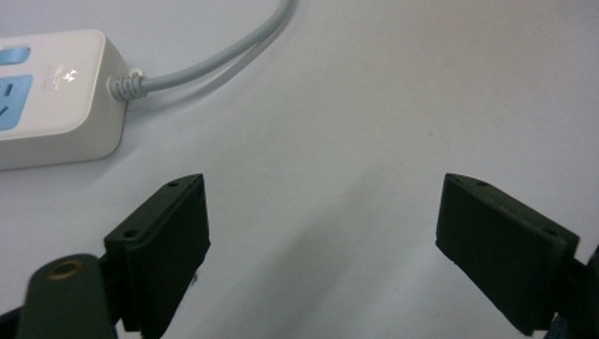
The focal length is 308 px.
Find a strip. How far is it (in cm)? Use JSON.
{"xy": [54, 99], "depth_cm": 15.3}
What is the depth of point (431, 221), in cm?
15.2
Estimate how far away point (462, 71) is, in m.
0.191
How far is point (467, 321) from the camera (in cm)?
13.3
